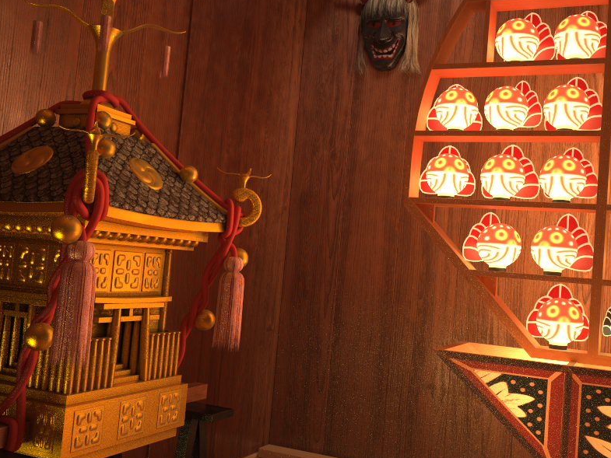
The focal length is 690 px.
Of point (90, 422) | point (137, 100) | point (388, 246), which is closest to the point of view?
point (90, 422)

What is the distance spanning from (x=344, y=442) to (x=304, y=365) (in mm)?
367

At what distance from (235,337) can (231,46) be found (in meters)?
1.36

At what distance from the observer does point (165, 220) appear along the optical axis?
1.53 m

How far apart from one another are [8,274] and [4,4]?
71cm

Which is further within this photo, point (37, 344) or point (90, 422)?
point (90, 422)

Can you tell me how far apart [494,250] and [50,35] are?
140cm

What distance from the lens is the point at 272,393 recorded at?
3.10m

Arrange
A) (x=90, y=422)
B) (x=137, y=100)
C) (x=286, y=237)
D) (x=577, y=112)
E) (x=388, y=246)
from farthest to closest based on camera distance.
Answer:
(x=286, y=237), (x=388, y=246), (x=137, y=100), (x=577, y=112), (x=90, y=422)

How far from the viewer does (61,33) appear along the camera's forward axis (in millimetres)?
1968

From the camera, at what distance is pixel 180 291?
8.10 feet

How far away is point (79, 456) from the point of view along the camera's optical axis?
144 centimetres

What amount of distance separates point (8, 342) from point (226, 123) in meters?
1.35

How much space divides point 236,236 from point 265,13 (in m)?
0.93

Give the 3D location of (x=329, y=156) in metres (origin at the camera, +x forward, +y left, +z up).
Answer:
(3.07, -0.11, 0.32)

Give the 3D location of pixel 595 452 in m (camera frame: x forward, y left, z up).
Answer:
(1.78, -0.78, -0.60)

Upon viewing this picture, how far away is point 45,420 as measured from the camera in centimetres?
140

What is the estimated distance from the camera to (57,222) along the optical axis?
1279mm

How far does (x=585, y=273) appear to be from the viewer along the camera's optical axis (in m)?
2.52

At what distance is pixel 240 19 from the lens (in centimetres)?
272

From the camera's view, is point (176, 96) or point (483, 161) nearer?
point (176, 96)

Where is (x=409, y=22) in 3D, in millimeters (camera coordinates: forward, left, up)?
(2899, -440, 882)
